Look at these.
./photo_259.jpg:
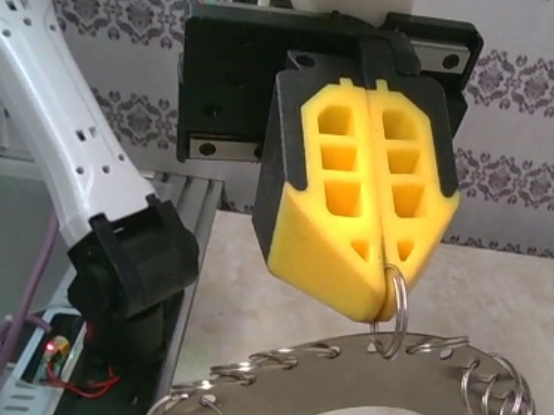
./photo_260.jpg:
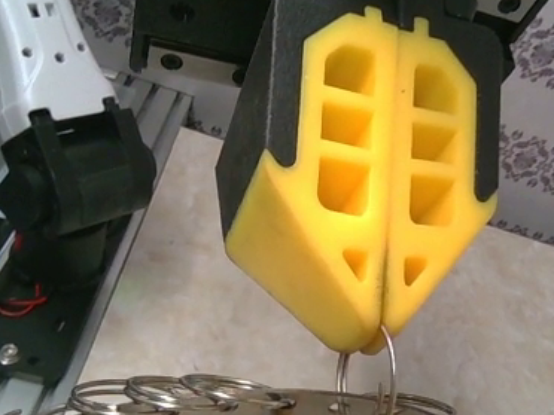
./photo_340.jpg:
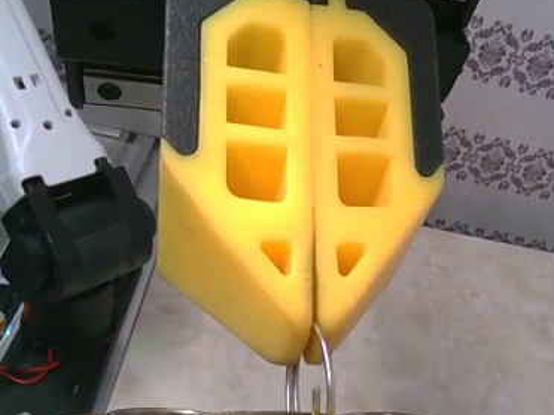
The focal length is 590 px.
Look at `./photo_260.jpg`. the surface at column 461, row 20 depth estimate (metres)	0.127
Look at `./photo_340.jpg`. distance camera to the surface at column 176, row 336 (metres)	0.491
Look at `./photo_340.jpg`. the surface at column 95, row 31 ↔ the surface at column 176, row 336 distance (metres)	0.384
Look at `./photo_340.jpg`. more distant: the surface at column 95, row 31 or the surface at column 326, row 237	surface at column 95, row 31
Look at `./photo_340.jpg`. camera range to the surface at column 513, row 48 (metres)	0.641
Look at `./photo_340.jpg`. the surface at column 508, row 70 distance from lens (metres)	0.656
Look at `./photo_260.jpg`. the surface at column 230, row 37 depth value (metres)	0.150
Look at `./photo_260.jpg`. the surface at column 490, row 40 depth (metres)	0.128
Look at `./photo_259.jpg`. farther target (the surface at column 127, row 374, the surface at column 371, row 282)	surface at column 127, row 374
